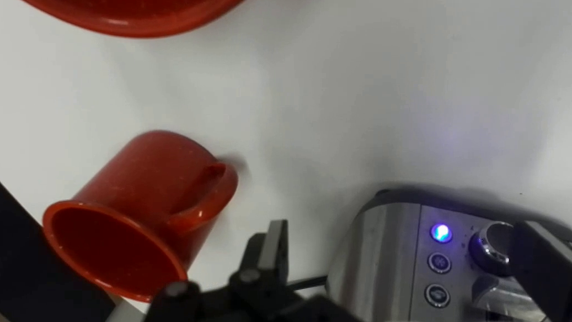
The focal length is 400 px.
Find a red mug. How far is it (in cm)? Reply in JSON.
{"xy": [147, 195], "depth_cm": 22.4}
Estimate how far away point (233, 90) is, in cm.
22.8
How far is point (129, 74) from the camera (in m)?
0.240
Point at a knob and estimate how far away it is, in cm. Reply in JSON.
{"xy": [488, 247], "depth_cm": 18.8}
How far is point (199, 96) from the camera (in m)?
0.238
